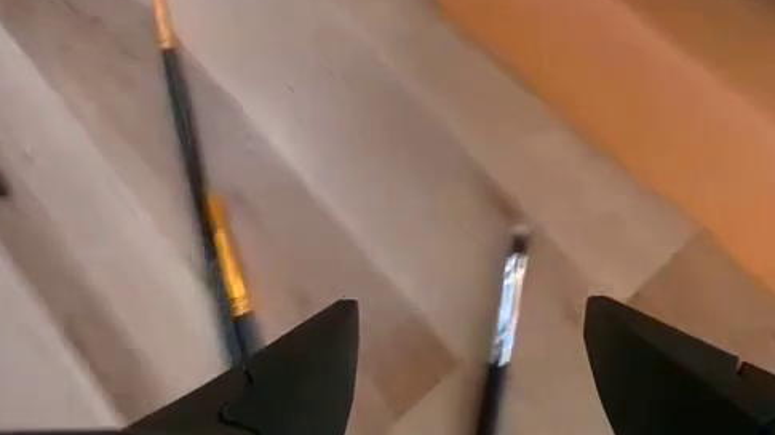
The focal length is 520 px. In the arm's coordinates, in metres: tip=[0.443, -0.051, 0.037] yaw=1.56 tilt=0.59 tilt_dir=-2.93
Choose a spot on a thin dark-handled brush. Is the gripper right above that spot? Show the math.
Thin dark-handled brush: at (515, 264)
Where the gripper would land: (490, 322)
Gap right in the image ≈ 0.007 m
Gap up in the image ≈ 0.016 m
Image right, in the arm's axes = (cos(yaw), sin(yaw)) = (cos(1.56), sin(1.56)) = (0.011, 1.000)
Image up, in the arm's axes = (-sin(yaw), cos(yaw)) = (-1.000, 0.011)
Move = gap right · image right + gap up · image up = 0.007 · (0.011, 1.000) + 0.016 · (-1.000, 0.011) = (-0.016, 0.007) m
Goal = tip + move = (0.443, -0.051) + (-0.016, 0.007) = (0.427, -0.044) m
Length of the move = √((-0.016)² + 0.007²) = 0.017 m
Lined up (within 0.02 m)? 0.017 < 0.02, so yes
